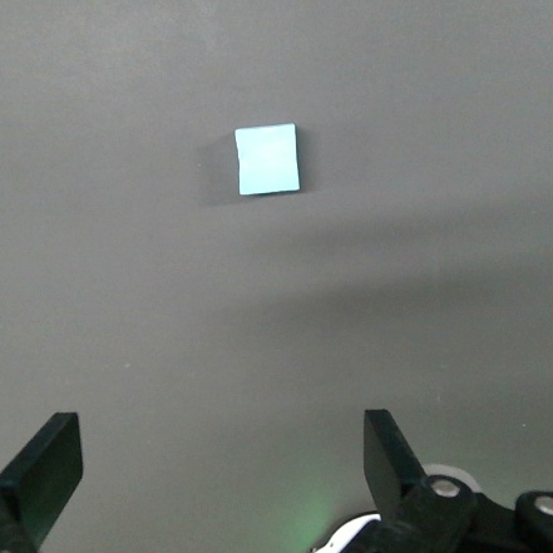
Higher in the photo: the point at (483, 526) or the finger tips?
the finger tips

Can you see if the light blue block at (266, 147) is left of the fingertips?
no

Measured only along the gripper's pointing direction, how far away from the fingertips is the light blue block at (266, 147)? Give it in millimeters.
roughly 311 millimeters

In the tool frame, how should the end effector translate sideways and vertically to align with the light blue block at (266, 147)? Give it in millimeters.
right by 21 millimeters, then up by 141 millimeters

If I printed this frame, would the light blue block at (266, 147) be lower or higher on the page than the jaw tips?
higher

